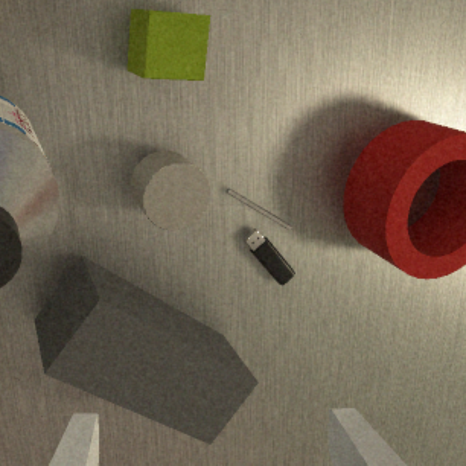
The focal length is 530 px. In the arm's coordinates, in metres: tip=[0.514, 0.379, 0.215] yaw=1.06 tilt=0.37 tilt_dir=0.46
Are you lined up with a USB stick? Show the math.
USB stick: at (270, 258)
Where the gripper would land: (48, 134)
Error right in the image ≈ 0.154 m
Error up in the image ≈ -0.107 m
Image right, in the arm's axes = (cos(yaw), sin(yaw)) = (cos(1.06), sin(1.06)) = (0.489, 0.872)
Image up, in the arm's axes = (-sin(yaw), cos(yaw)) = (-0.872, 0.489)
Move = error right × image right + error up × image up = 0.154 × (0.489, 0.872) + (-0.107) × (-0.872, 0.489) = (0.169, 0.082) m
Target = tip + move = (0.514, 0.379) + (0.169, 0.082) = (0.683, 0.461) m
Distance to move = √(0.169² + 0.082²) = 0.188 m
Lined up (within 0.02 m)? 0.188 ≥ 0.02, so no
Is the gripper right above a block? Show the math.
Block: at (168, 44)
Where the gripper would land: (48, 134)
Error right in the image ≈ 0.064 m
Error up in the image ≈ 0.053 m
Image right, in the arm's axes = (cos(yaw), sin(yaw)) = (cos(1.06), sin(1.06)) = (0.489, 0.872)
Image up, in the arm's axes = (-sin(yaw), cos(yaw)) = (-0.872, 0.489)
Move = error right × image right + error up × image up = 0.064 × (0.489, 0.872) + 0.053 × (-0.872, 0.489) = (-0.015, 0.082) m
Target = tip + move = (0.514, 0.379) + (-0.015, 0.082) = (0.499, 0.461) m
Distance to move = √((-0.015)² + 0.082²) = 0.083 m
Lined up (within 0.02 m)? 0.083 ≥ 0.02, so no
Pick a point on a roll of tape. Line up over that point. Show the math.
Roll of tape: at (451, 209)
Where the gripper would land: (48, 134)
Error right in the image ≈ 0.312 m
Error up in the image ≈ -0.085 m
Image right, in the arm's axes = (cos(yaw), sin(yaw)) = (cos(1.06), sin(1.06)) = (0.489, 0.872)
Image up, in the arm's axes = (-sin(yaw), cos(yaw)) = (-0.872, 0.489)
Move = error right × image right + error up × image up = 0.312 × (0.489, 0.872) + (-0.085) × (-0.872, 0.489) = (0.227, 0.230) m
Target = tip + move = (0.514, 0.379) + (0.227, 0.230) = (0.741, 0.609) m
Distance to move = √(0.227² + 0.230²) = 0.323 m
Already lined up (within 0.02 m)? 0.323 ≥ 0.02, so no
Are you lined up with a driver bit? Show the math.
Driver bit: at (259, 209)
Where the gripper would land: (48, 134)
Error right in the image ≈ 0.146 m
Error up in the image ≈ -0.068 m
Image right, in the arm's axes = (cos(yaw), sin(yaw)) = (cos(1.06), sin(1.06)) = (0.489, 0.872)
Image up, in the arm's axes = (-sin(yaw), cos(yaw)) = (-0.872, 0.489)
Move = error right × image right + error up × image up = 0.146 × (0.489, 0.872) + (-0.068) × (-0.872, 0.489) = (0.131, 0.094) m
Target = tip + move = (0.514, 0.379) + (0.131, 0.094) = (0.645, 0.473) m
Distance to move = √(0.131² + 0.094²) = 0.161 m
Lined up (within 0.02 m)? 0.161 ≥ 0.02, so no
